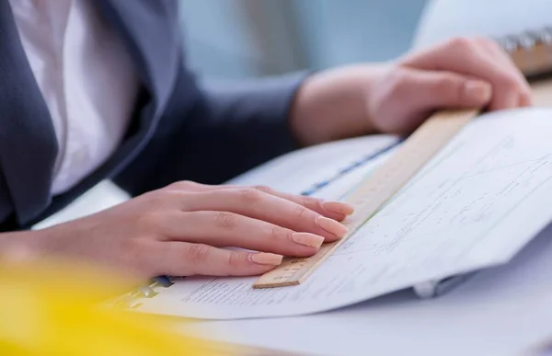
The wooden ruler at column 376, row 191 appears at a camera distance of 90.2 cm.
